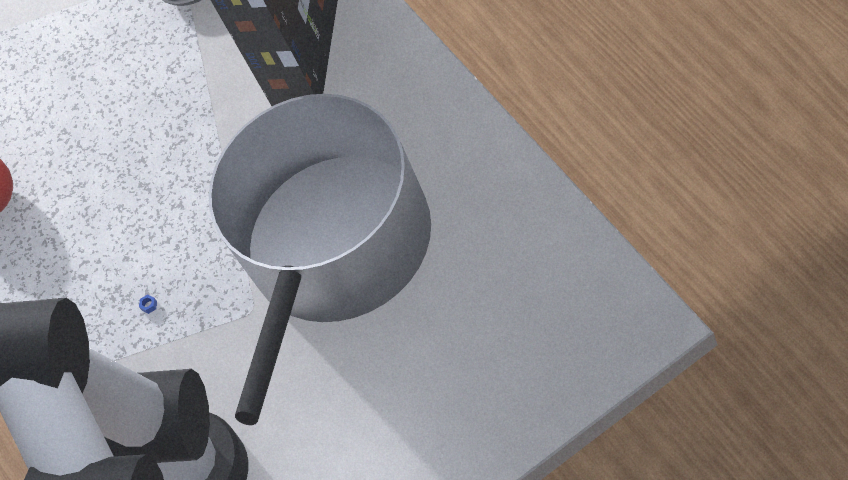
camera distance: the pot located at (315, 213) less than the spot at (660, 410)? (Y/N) Y.
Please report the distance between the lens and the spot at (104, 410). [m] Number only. 1.95
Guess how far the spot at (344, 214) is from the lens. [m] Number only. 2.32
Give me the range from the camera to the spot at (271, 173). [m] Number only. 2.33
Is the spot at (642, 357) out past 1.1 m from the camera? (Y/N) Y.
